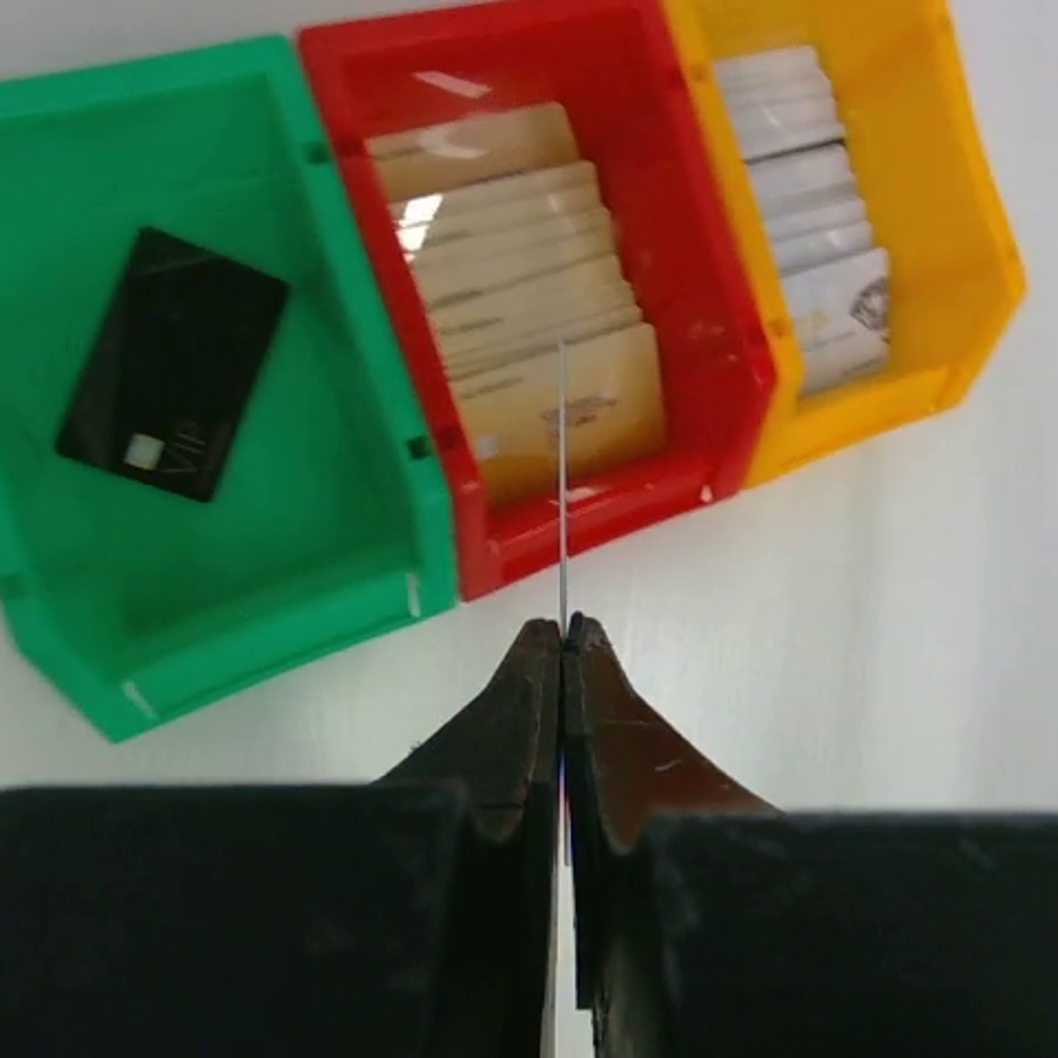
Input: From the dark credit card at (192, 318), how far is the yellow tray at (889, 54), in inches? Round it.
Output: 11 inches
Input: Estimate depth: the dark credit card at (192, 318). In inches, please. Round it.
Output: 12 inches
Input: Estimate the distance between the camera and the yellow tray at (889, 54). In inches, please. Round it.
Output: 13 inches
